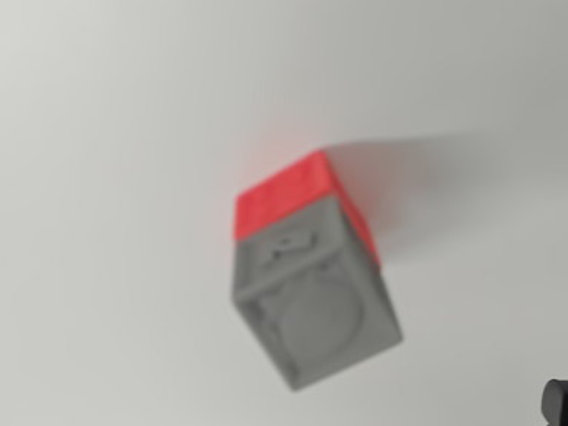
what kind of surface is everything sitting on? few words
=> Plain, pale, smooth surface
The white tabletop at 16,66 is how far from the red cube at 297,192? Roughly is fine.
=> About 15cm
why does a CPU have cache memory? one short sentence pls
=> It keeps frequently used data close to the CPU so it can be read faster than from main memory.
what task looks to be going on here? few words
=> Stacking toy blocks
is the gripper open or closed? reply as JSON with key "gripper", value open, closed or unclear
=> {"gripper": "unclear"}
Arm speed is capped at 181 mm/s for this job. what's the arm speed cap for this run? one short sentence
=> The arm speed is capped at 181 mm/s.
